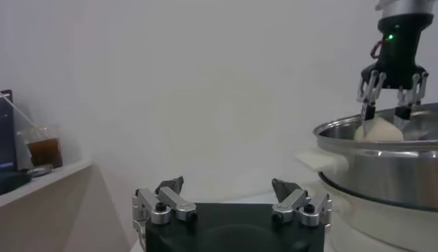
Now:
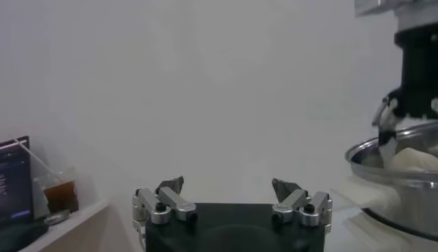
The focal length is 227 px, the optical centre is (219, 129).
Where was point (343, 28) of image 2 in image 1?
[334, 11]
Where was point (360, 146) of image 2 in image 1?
[329, 124]
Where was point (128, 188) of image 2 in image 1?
[112, 150]
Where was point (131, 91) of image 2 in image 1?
[120, 54]
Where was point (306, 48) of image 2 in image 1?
[296, 27]
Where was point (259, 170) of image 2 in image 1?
[239, 143]
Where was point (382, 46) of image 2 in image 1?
[369, 33]
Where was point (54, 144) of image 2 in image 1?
[38, 100]
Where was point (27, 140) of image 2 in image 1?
[10, 94]
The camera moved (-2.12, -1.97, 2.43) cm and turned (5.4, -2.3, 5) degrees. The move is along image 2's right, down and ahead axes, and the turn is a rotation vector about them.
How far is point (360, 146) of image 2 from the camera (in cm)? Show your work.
In image 1: (329, 124)
Lens distortion: small
Without the rotation = (329, 124) rotated by (-5.4, 2.3, -5) degrees = (341, 135)
Shift in x = 341 - 360 = -19 px
Pixels from centre = 341 - 219 = 122 px
Depth = (focal length × move right - pixels from centre × move ahead) / shift = (227 × (-2.12) - 122 × 2.43) / (-19) = (-481.24 - 296.46) / (-19) = -777.7 / (-19) = 40.9 cm
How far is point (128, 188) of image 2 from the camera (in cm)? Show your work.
In image 1: (112, 150)
Lens distortion: small
Without the rotation = (112, 150) rotated by (-5.4, 2.3, -5) degrees = (125, 180)
Shift in y = 180 - 188 = -8 px, too small to triangulate
Depth ≈ 67.2 cm
